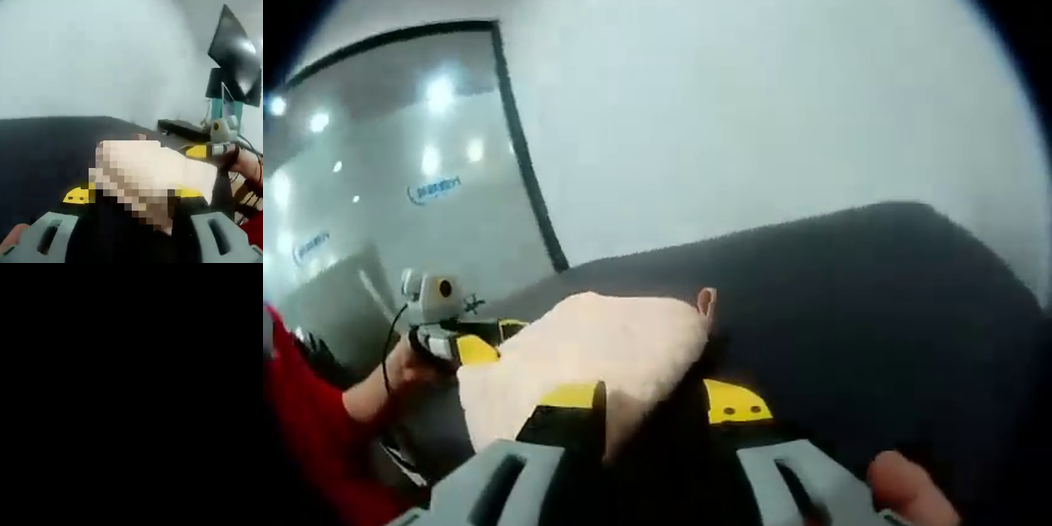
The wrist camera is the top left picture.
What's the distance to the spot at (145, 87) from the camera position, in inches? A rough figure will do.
The spot at (145, 87) sits about 37 in away.
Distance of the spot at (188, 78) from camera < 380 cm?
yes
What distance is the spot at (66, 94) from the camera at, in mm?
It's 508 mm away.
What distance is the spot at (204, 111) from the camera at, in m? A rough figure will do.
Depth: 2.05 m.
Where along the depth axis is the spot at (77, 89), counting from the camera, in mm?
It's roughly 542 mm from the lens.
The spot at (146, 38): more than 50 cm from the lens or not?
yes
